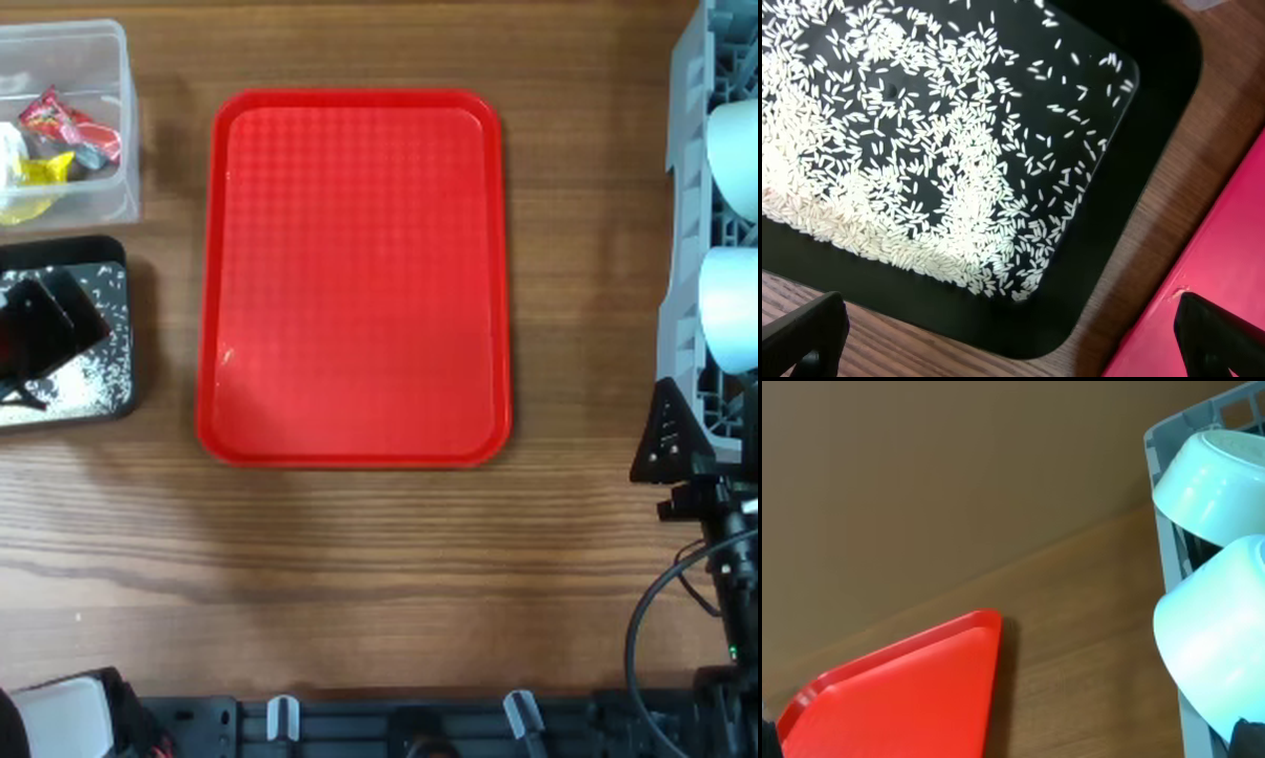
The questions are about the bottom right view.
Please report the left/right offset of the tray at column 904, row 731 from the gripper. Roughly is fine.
left 0.09 metres
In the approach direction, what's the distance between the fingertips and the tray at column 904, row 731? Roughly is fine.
around 0.27 metres
